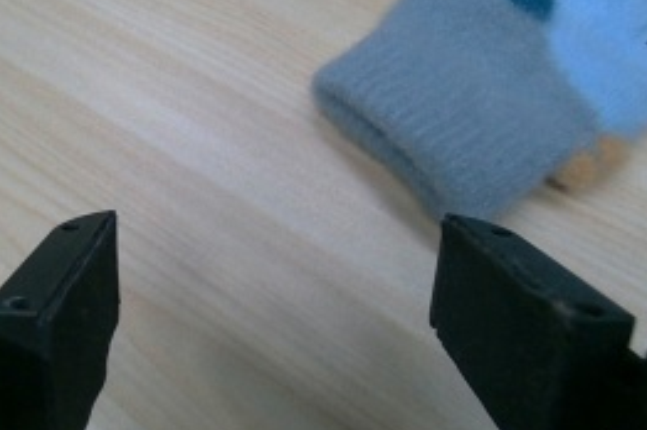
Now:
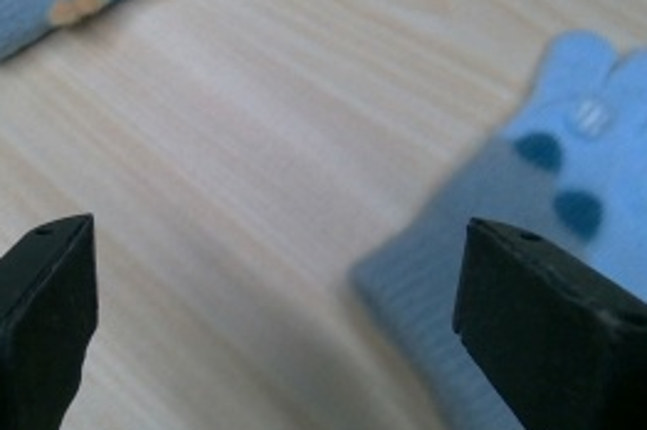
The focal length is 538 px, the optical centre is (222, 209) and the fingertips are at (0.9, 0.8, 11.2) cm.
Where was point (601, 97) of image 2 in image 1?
out of view
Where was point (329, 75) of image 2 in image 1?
out of view
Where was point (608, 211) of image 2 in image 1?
out of view
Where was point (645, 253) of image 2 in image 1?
[602, 27]
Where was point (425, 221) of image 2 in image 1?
[385, 27]
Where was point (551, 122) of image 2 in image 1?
out of view
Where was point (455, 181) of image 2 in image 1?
out of view
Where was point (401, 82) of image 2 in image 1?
out of view
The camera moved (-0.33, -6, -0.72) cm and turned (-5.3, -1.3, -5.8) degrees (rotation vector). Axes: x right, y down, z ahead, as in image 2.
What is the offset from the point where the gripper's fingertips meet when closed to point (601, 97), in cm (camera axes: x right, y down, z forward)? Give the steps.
Same point in image 1: out of view, so can't triangulate
Depth by eye: about 15.4 cm
Right of the camera: about 11.0 cm
Down from the camera: about -3.2 cm
From the fingertips = (right, down, depth) - fingertips = (11.0, -3.2, 15.4) - (0.9, 0.8, 11.2) = (10.1, -4.0, 4.2) cm
If I closed now, would that point be between the fingertips? no
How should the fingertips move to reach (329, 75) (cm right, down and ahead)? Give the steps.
Same point in image 1: out of view, so can't triangulate
Depth by eye: about 17.5 cm
Right of the camera = (x - centre x) * depth / focal length = (329 - 222) * 17.5 / 538 = 3.5 cm
Down from the camera = (y - centre y) * depth / focal length = (75 - 209) * 17.5 / 538 = -4.4 cm
From the fingertips = (right, down, depth) - fingertips = (3.5, -4.4, 17.5) - (0.9, 0.8, 11.2) = (2.6, -5.2, 6.3) cm
If I closed now, would that point be between the fingertips? no
